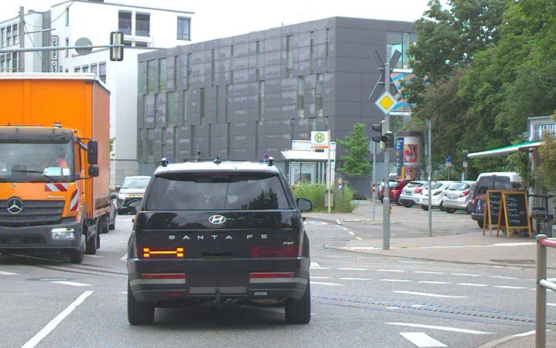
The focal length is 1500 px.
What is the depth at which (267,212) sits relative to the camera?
46.7 feet

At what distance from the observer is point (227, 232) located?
14.3m

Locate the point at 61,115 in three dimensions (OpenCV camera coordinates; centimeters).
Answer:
(-422, -113, 2922)

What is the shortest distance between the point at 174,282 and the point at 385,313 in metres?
3.88

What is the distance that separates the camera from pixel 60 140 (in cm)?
2777

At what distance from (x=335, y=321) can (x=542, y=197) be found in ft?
80.8

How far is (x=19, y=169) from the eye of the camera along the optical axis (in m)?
28.4

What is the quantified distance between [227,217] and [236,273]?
532 mm

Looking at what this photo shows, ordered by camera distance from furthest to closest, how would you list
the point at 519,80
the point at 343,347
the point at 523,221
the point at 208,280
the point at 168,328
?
the point at 519,80
the point at 523,221
the point at 168,328
the point at 208,280
the point at 343,347

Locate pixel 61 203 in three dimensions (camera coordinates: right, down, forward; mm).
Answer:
(-3962, 527, 27389)

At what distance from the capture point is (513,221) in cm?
3995

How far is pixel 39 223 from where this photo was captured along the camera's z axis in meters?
27.3

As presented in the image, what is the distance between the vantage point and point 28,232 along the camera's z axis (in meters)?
27.3

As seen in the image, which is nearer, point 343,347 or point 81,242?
point 343,347

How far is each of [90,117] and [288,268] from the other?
50.3ft

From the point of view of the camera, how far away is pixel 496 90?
2695 inches

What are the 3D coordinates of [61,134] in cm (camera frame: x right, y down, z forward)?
(-399, -73, 2763)

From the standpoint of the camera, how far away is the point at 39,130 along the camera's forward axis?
27.8 m

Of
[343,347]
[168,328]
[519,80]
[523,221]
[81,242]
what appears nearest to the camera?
[343,347]

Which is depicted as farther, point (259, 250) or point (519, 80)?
point (519, 80)

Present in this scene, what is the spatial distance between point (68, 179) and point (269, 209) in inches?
533

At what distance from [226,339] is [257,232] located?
41.4 inches

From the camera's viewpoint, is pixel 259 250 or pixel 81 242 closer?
pixel 259 250
